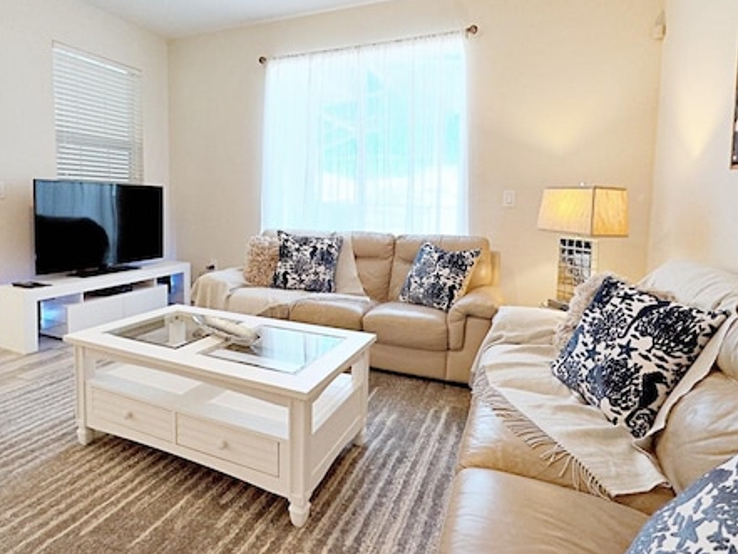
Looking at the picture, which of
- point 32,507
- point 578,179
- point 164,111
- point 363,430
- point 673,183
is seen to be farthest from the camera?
point 164,111

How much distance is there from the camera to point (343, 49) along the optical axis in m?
3.38

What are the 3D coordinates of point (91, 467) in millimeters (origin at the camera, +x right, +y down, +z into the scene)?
(-1109, 744, 1733)

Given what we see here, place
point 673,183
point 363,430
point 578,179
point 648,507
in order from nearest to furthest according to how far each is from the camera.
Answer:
1. point 648,507
2. point 363,430
3. point 673,183
4. point 578,179

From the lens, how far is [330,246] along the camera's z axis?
3.23 m

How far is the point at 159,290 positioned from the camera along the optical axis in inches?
144

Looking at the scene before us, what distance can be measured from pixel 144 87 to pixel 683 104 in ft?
13.8

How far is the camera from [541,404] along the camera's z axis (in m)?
1.52

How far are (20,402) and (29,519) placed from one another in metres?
1.01

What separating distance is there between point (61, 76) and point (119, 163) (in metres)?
0.85

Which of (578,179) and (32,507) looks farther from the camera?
(578,179)

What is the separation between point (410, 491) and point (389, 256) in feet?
5.88

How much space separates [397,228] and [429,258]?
1.97 ft

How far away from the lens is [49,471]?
169cm

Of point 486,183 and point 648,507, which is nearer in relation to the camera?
point 648,507

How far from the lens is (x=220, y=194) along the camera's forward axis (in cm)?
407

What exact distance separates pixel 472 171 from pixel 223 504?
2633 mm

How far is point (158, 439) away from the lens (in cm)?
173

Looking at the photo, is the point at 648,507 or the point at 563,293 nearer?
the point at 648,507

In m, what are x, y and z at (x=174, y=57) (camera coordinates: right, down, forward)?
(-1.96, -2.20, 4.00)

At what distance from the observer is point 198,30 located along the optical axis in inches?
149

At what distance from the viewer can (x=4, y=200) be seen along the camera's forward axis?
113 inches

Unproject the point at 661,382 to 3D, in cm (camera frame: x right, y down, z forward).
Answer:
(82, 29, 135)
